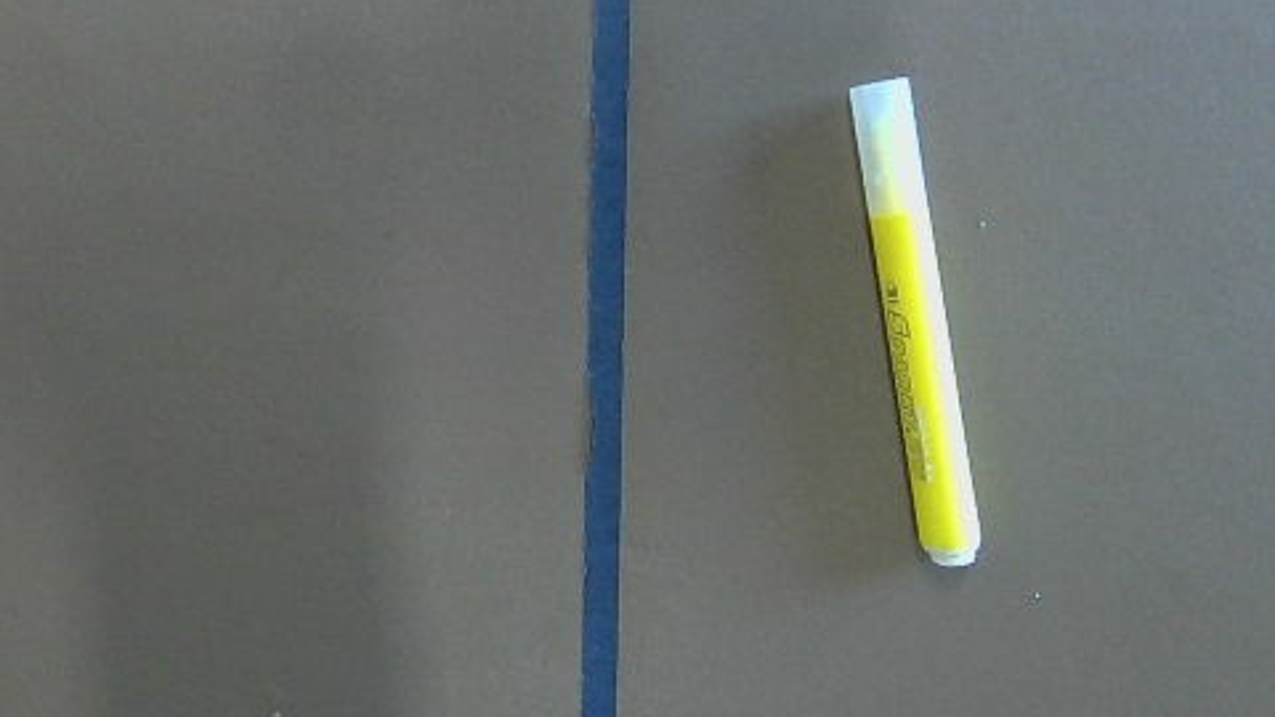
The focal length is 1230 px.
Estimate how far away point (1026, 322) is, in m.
0.338
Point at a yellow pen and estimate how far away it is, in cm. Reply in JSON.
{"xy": [883, 112], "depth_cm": 33.0}
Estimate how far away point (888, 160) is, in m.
0.330
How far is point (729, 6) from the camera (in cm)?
33.7
